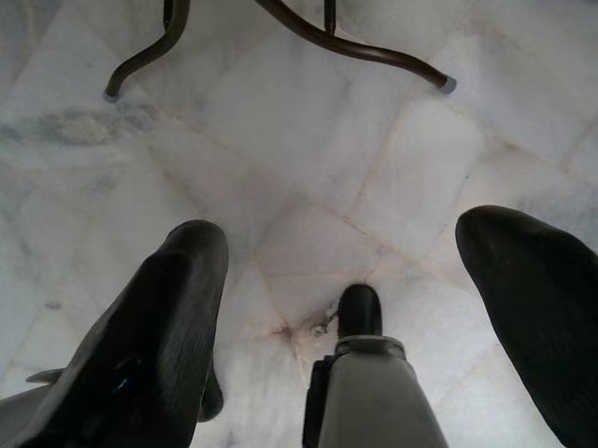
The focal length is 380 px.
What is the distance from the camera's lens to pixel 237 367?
0.657 m

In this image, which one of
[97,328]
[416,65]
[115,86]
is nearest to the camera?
[97,328]

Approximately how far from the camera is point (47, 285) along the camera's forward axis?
72.6 centimetres

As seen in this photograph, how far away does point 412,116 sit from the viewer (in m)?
0.647

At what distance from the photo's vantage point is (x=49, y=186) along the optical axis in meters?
0.743

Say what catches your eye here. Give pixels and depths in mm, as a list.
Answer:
- pale marble floor tiles (308, 159): 666 mm
- curved dark metal table leg (355, 50): 544 mm

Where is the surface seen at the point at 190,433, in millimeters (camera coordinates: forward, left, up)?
(70, 21, -39)

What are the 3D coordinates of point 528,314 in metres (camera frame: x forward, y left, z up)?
(0.077, -0.047, -0.019)

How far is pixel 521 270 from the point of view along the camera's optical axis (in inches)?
3.06

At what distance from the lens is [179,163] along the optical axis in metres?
0.703

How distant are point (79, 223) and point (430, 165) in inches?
25.96

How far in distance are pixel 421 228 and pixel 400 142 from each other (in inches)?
5.97

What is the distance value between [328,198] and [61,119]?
0.565 m

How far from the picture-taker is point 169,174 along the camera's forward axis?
2.312 ft

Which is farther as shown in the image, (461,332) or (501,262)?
(461,332)

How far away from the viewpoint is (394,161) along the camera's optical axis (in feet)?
2.118

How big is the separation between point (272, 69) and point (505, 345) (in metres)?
0.684

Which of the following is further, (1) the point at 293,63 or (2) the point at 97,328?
(1) the point at 293,63
